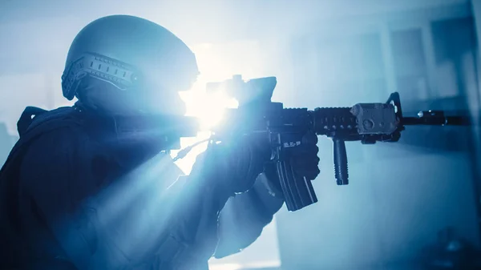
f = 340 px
I'm about to grab the helmet at (127,65). How wide is it?
[A] 1.239 m
[B] 0.585 m
[C] 0.130 m
[D] 0.276 m
[D]

I'd like the distance from the camera to the helmet at (127,65).
[A] 1.095 m
[B] 0.688 m
[B]

how long the assault rifle at (304,123) is?
[A] 0.353 m
[B] 0.763 m
[B]

the depth at the assault rifle at (304,123)?
[A] 0.775 m
[B] 2.156 m
[C] 1.293 m
[A]

